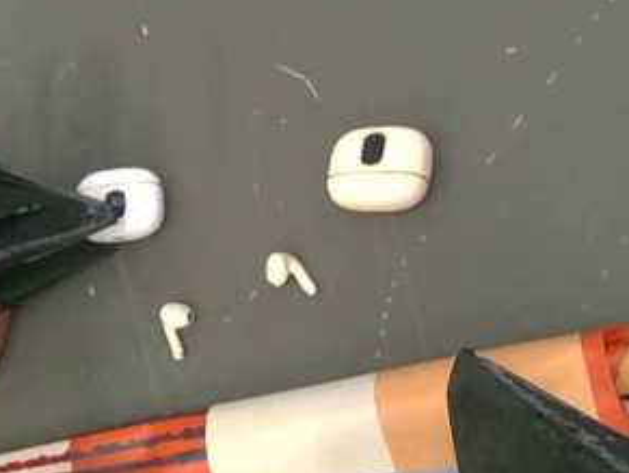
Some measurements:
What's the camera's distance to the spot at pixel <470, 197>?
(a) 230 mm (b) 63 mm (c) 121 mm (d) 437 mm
(d) 437 mm
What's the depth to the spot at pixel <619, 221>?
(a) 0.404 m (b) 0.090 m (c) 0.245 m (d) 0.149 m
(a) 0.404 m
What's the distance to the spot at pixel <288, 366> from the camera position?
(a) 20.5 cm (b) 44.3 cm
(b) 44.3 cm
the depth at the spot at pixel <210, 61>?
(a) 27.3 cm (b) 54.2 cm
(b) 54.2 cm
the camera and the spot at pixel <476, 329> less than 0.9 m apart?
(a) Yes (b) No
(a) Yes
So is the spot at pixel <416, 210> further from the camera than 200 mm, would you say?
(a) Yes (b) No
(a) Yes
